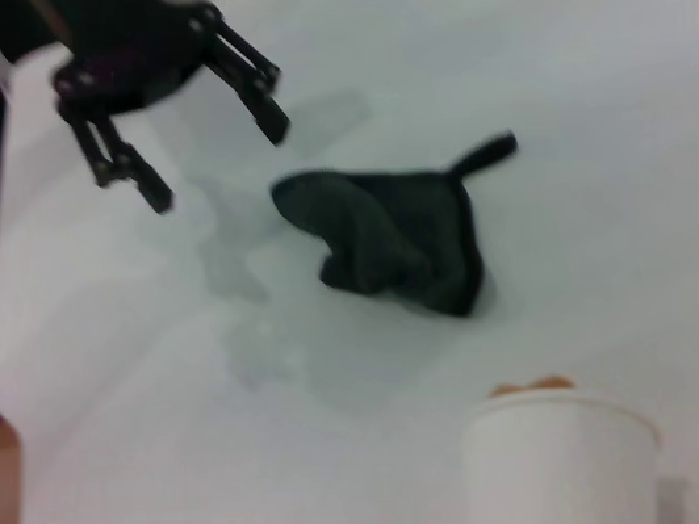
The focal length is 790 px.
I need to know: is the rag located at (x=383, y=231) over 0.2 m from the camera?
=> yes
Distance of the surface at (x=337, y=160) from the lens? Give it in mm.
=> 503 mm
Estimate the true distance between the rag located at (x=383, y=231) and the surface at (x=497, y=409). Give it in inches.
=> 6.0 in
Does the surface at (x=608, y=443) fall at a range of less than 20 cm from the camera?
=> no
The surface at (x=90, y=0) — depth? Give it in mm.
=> 364 mm
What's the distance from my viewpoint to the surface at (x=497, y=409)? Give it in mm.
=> 268 mm
